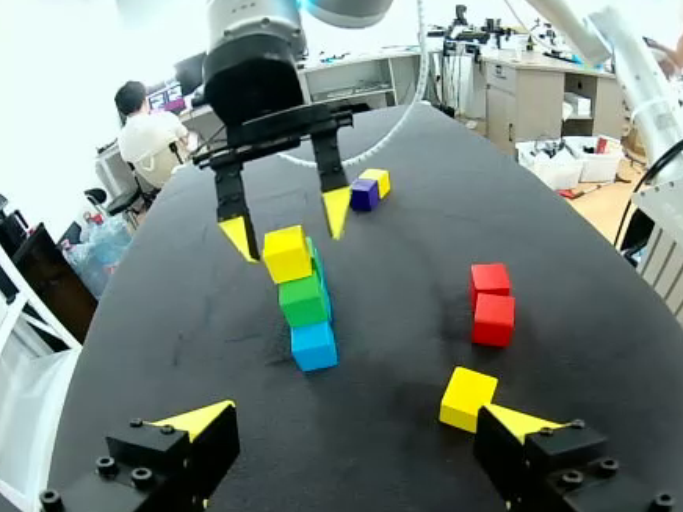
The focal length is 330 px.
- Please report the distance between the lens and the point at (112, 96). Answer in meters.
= 2.249
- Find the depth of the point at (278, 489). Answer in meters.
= 0.183
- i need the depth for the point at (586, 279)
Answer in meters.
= 0.266
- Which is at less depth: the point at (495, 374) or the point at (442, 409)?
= point at (442, 409)
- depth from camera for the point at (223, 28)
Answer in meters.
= 0.223
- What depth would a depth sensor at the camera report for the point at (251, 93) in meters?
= 0.217
